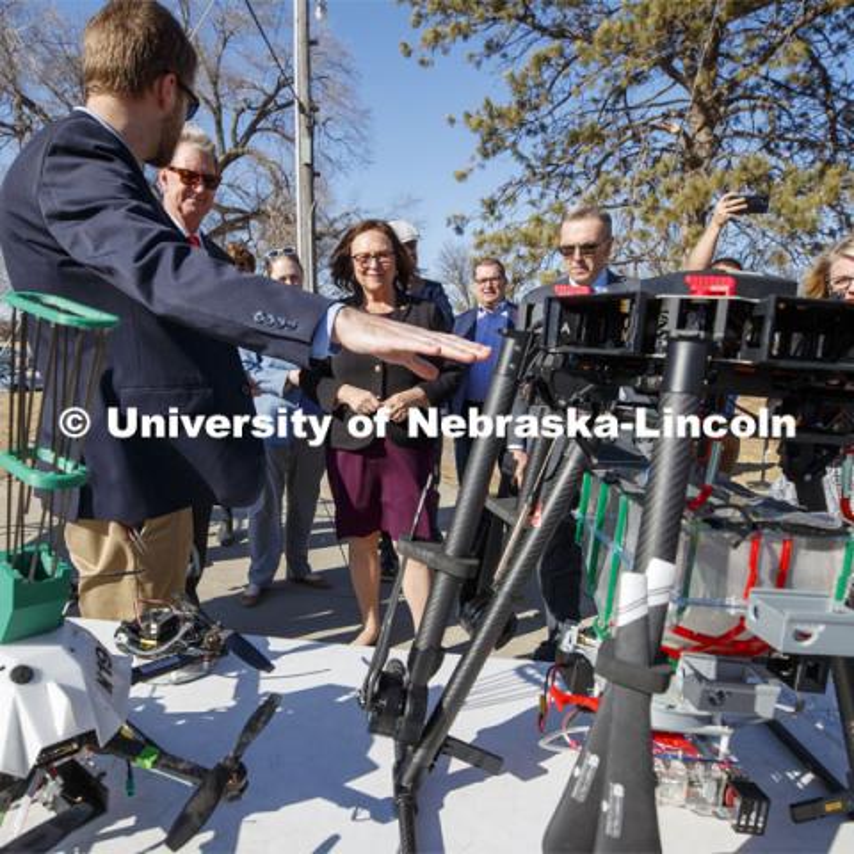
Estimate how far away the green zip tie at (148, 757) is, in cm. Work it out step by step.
Edge pixels: (151, 745), (141, 768)
True span: about 3.6 cm
Span in the image = sqrt((151 - 141)^2 + (768 - 745)^2) = 25 px
Focal length: about 700 px
Depth = focal length * true span / span in the image = 700 * 3.6 / 25 = 100.8 cm
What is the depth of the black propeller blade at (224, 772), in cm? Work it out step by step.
Edge pixels: (280, 701), (166, 846)
True span: about 26.4 cm
Span in the image = sqrt((280 - 166)^2 + (846 - 701)^2) = 184 px
Depth = focal length * true span / span in the image = 700 * 26.4 / 184 = 100.4 cm
